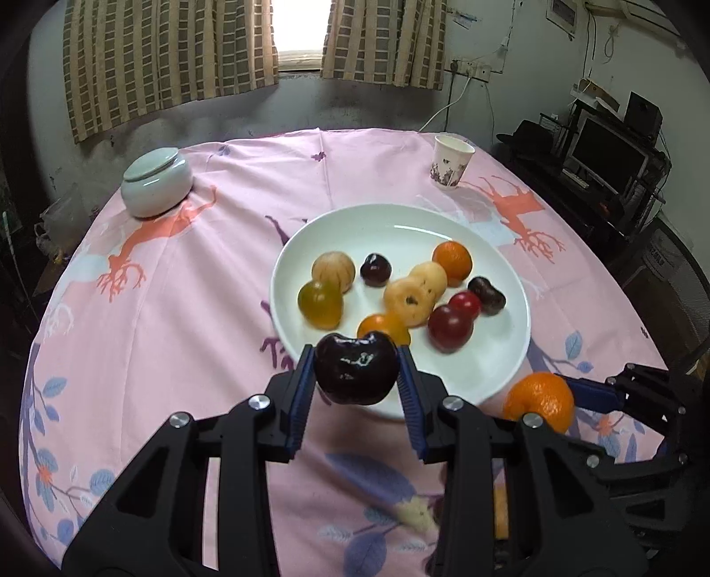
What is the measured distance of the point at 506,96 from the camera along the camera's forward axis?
96.4 cm

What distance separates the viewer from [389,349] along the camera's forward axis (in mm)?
110

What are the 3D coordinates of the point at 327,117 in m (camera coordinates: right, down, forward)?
(-0.110, -0.664, 0.960)

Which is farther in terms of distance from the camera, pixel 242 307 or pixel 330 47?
pixel 330 47

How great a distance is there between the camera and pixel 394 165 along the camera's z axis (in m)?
0.48

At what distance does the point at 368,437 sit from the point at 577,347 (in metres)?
0.27

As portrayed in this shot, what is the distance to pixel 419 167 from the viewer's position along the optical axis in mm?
484

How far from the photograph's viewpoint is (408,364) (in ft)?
0.35

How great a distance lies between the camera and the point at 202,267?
283 millimetres

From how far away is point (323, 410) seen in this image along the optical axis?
194 millimetres

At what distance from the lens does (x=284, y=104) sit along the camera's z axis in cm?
87.3

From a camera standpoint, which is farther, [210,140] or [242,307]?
[210,140]

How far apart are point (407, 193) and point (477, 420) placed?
40.1cm

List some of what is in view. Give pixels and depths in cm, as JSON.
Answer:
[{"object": "lidded pale bowl", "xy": [156, 182], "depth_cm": 32.1}, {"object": "dark purple plum", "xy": [356, 369], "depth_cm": 10.3}, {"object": "white plate", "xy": [400, 231], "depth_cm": 33.0}, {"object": "paper cup", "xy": [451, 162], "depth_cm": 39.9}]

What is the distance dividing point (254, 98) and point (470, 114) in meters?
0.95

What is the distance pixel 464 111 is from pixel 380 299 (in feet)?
3.92

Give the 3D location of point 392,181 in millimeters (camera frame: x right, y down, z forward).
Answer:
(65, -173, 444)

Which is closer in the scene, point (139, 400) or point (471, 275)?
point (139, 400)
